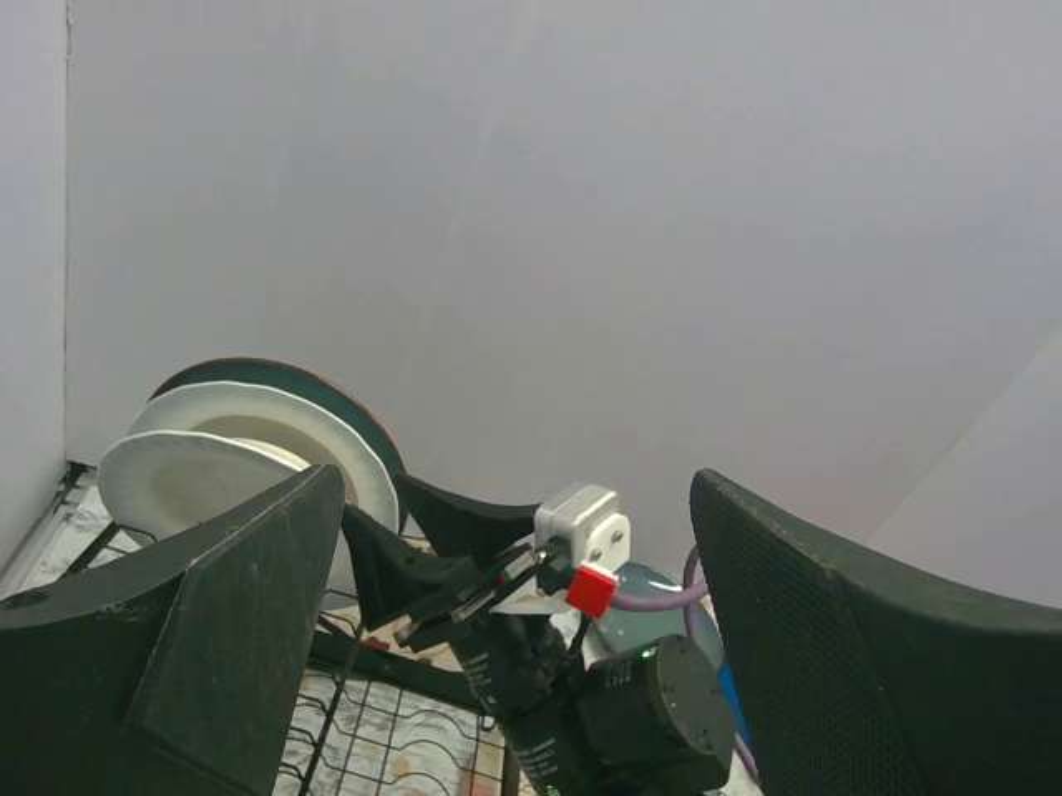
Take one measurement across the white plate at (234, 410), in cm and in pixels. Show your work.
Physical size: about 16.6 cm
Edge pixels: (159, 394), (389, 480)
Size in the image = sqrt((389 - 159)^2 + (480 - 394)^2) = 246 px
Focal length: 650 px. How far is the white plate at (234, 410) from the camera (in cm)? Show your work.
Depth = focal length * physical size / size in the image = 650 * 16.6 / 246 = 43.9 cm
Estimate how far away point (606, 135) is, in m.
0.677
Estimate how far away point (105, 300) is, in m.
0.717
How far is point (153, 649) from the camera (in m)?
0.075
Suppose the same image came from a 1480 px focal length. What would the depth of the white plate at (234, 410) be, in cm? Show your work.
Depth = focal length * physical size / size in the image = 1480 * 16.6 / 246 = 99.9 cm
